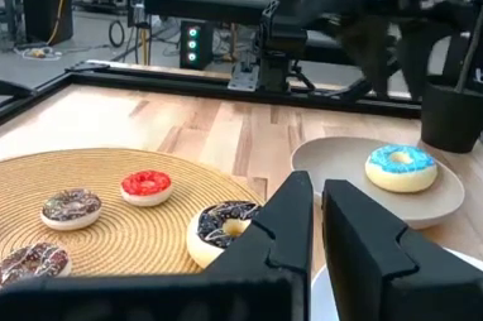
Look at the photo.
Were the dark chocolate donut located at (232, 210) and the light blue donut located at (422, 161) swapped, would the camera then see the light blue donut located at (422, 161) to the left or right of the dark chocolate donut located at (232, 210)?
left
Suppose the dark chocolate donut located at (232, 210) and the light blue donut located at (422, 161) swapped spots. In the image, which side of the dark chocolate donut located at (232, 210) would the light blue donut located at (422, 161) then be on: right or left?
left
